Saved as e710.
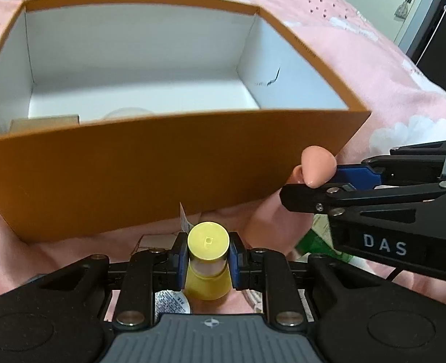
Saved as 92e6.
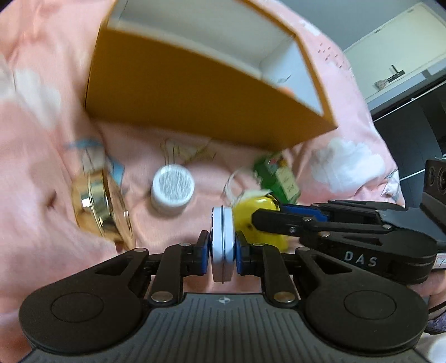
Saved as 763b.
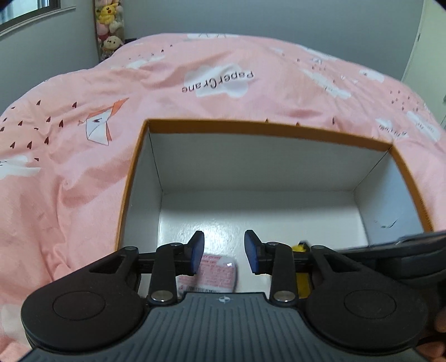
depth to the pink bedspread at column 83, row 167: 0.243 m.
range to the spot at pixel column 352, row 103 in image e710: 0.224 m.
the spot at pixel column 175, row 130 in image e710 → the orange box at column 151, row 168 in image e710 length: 0.031 m.
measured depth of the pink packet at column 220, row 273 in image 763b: 0.191 m.
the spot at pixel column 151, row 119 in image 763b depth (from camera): 0.164 m.
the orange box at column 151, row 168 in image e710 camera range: 0.151 m.
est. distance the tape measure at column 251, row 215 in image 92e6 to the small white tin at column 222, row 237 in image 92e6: 0.052 m.
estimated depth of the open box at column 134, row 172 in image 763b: 0.134 m.
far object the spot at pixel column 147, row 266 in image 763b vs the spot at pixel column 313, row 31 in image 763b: The spot at pixel column 313, row 31 in image 763b.
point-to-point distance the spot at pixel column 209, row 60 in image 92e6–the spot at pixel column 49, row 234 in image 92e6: 0.149 m.
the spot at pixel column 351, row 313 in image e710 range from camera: 0.059 m.
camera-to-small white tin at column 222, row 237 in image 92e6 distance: 0.129 m.
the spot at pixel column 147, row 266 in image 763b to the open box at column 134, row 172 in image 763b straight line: 0.070 m.
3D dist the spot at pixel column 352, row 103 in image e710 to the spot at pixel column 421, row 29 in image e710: 2.149 m.
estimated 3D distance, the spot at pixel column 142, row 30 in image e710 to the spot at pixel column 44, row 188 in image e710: 0.229 m.
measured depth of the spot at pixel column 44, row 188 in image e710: 0.125 m.
